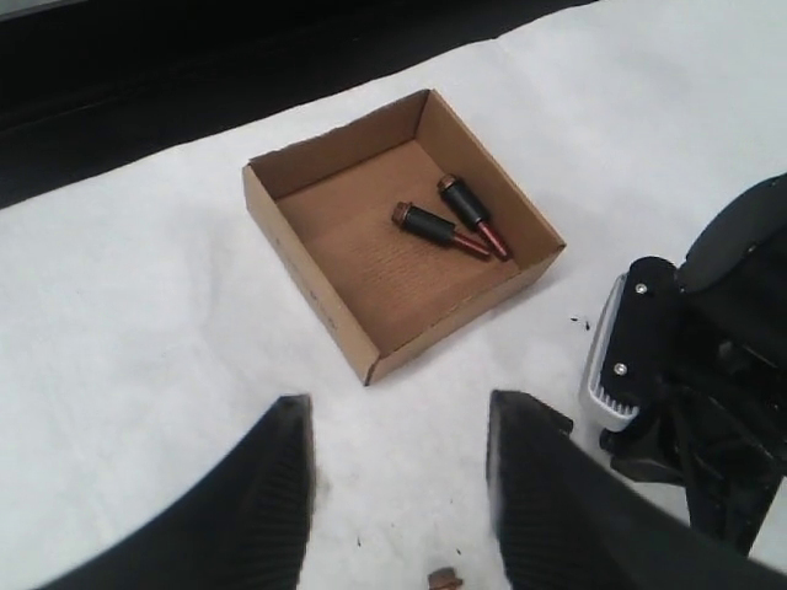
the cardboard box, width 15.5 cm
